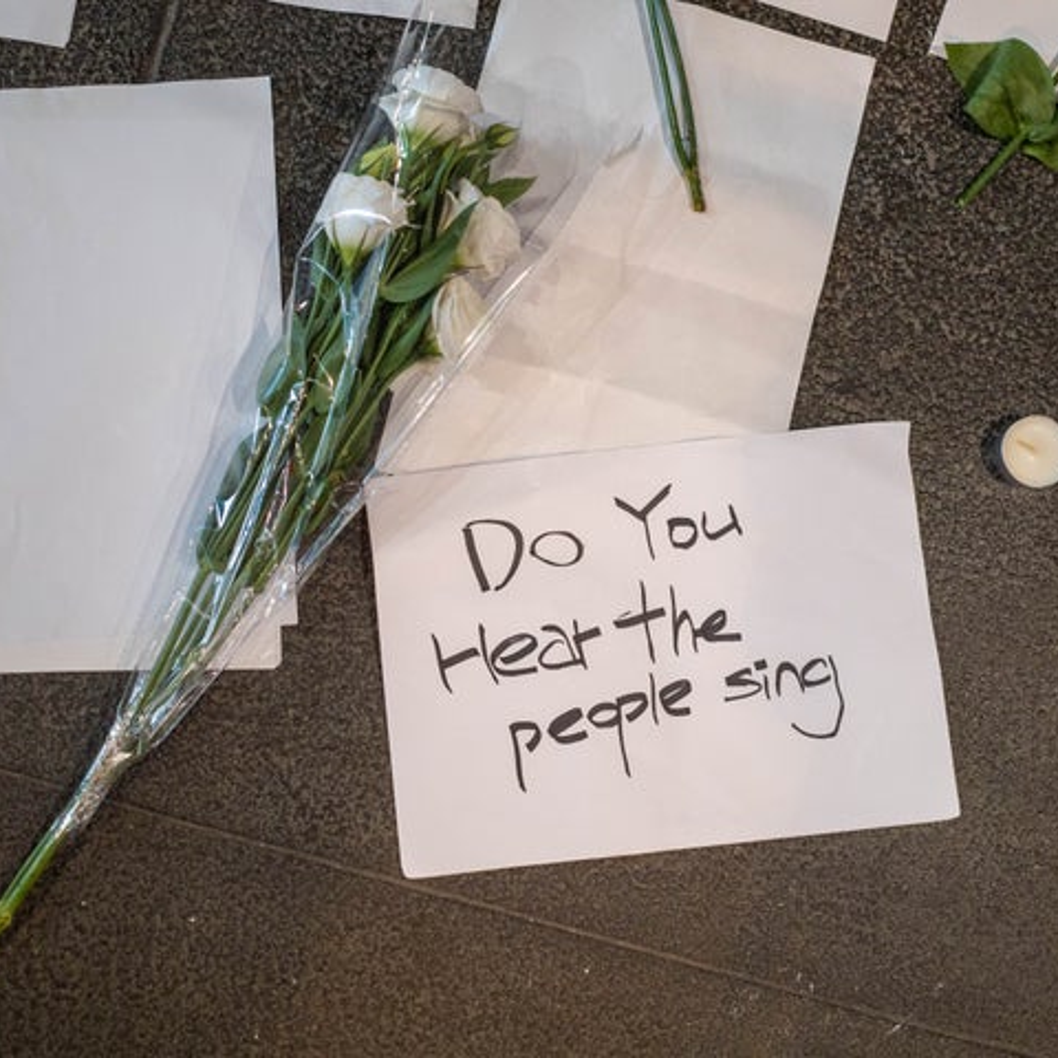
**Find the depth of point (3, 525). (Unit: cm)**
81.5

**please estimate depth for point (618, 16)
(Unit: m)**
0.844

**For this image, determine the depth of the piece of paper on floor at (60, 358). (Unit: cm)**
82.2

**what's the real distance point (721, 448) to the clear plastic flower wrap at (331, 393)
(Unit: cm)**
21.0

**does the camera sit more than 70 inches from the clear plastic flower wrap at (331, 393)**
No.

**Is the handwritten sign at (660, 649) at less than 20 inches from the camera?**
No.

